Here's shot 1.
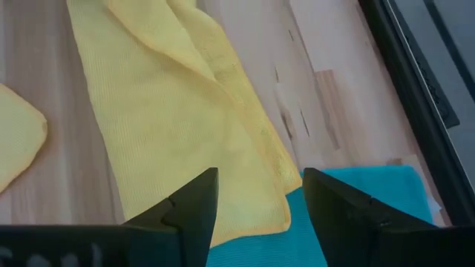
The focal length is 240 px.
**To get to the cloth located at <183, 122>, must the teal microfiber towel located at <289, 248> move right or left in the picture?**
left

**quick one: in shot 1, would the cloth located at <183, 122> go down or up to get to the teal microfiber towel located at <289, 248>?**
down

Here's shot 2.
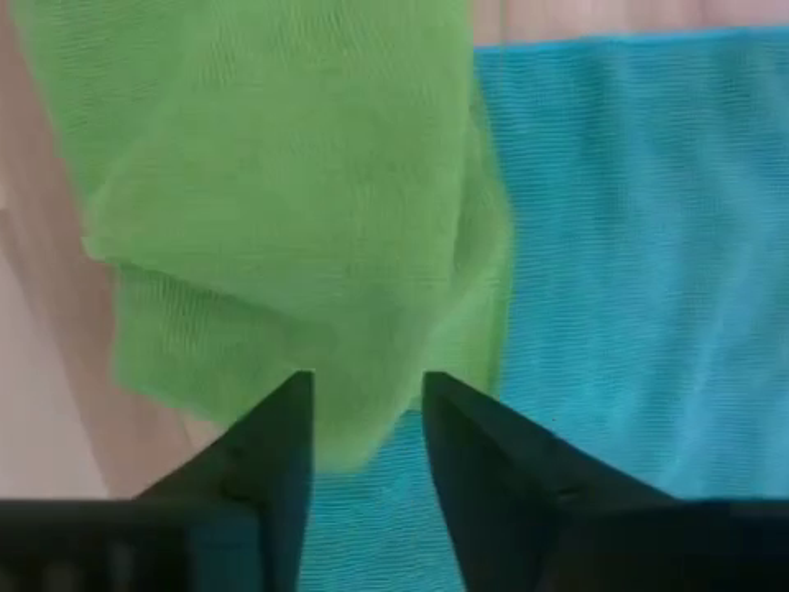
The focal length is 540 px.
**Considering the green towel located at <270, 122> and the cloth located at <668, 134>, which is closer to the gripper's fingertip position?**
the green towel

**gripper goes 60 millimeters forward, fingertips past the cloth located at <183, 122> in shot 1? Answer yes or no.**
no

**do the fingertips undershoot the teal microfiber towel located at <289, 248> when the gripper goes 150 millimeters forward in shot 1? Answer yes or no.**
no

